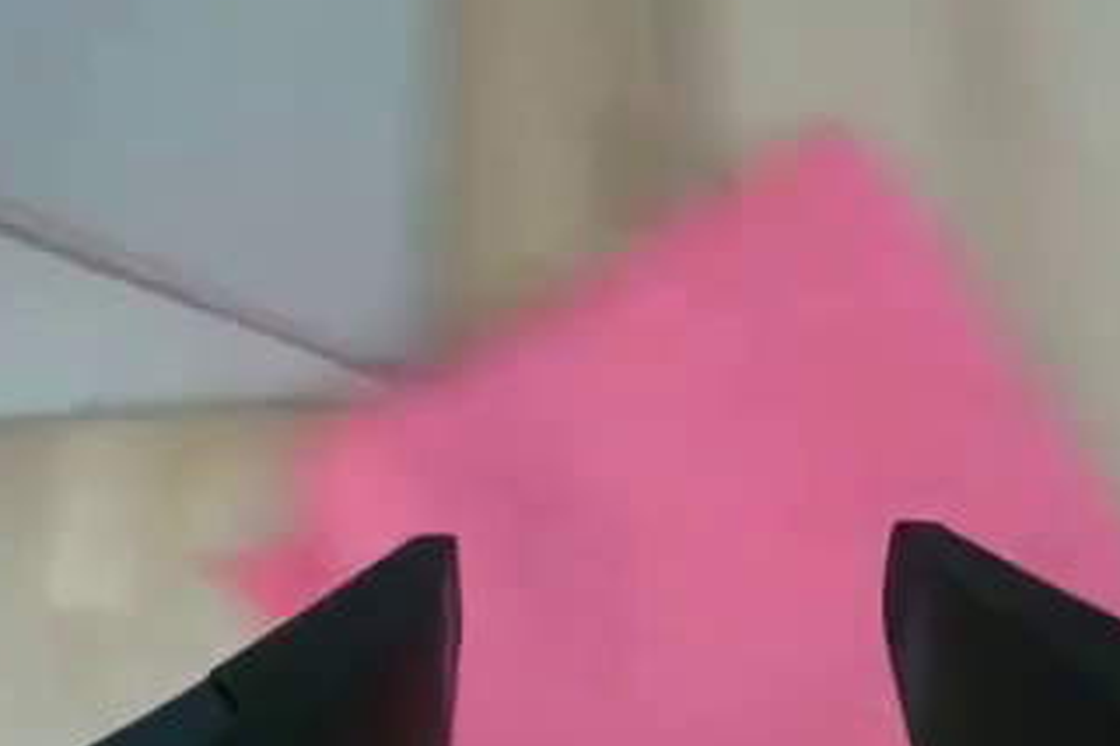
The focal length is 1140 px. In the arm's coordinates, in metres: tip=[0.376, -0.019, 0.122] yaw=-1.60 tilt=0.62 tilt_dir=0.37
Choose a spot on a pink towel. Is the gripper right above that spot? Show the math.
Pink towel: pixel (750, 555)
Spot straight below the gripper: (809, 620)
Error right in the image ≈ -0.011 m
Error up in the image ≈ 0.013 m
Image right, in the arm's axes = (cos(yaw), sin(yaw)) = (cos(-1.60), sin(-1.60)) = (-0.029, -1.000)
Image up, in the arm's axes = (-sin(yaw), cos(yaw)) = (1.000, -0.029)
Move = error right × image right + error up × image up = -0.011 × (-0.029, -1.000) + 0.013 × (1.000, -0.029) = (0.013, 0.011) m
New position = tip + move = (0.376, -0.019) + (0.013, 0.011) = (0.389, -0.008) m
Length of the move = √(0.013² + 0.011²) = 0.017 m
Lined up (within 0.02 m)? 0.017 < 0.02, so yes
